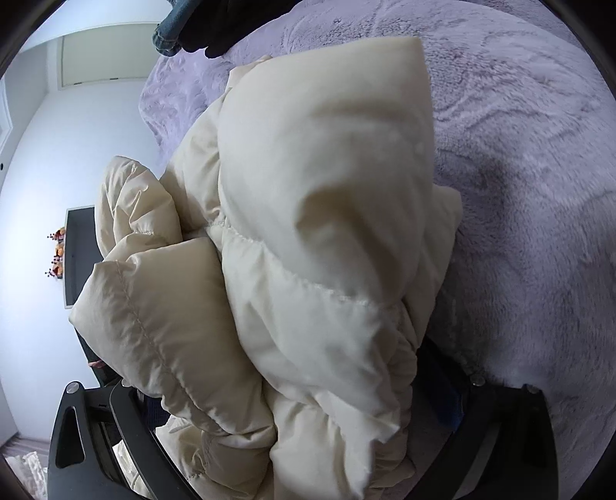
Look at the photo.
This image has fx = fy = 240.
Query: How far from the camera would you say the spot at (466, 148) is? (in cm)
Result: 5.3
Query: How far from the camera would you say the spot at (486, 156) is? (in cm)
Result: 4.9
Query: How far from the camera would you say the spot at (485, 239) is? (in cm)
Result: 6.0
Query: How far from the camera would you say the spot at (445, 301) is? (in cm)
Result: 7.9
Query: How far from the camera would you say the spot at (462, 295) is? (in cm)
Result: 7.3
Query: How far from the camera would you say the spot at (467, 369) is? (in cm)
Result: 7.3
